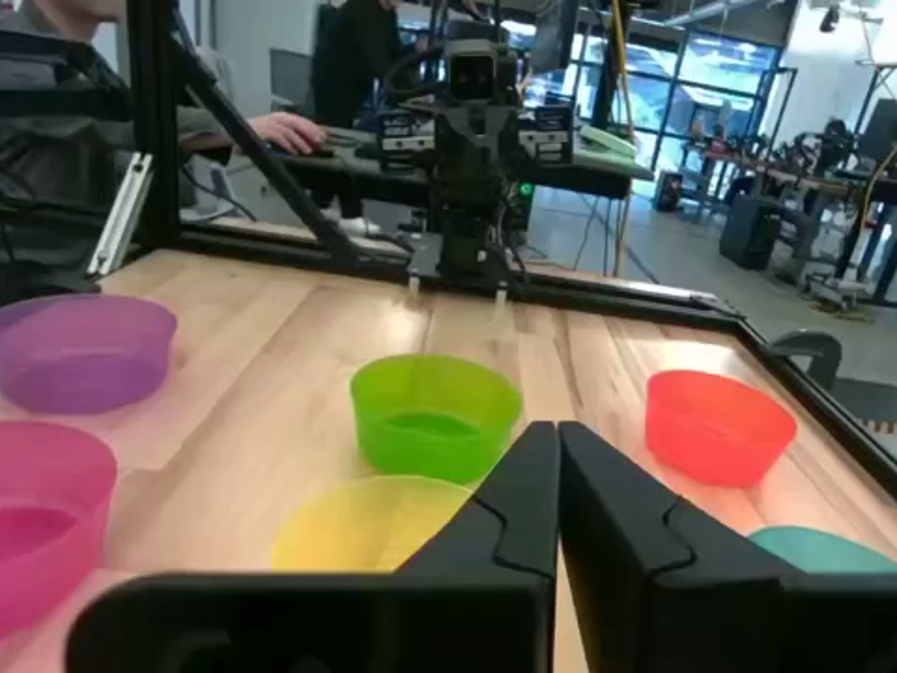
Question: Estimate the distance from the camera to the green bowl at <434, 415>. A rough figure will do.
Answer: 48 cm.

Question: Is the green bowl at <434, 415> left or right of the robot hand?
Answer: Left.

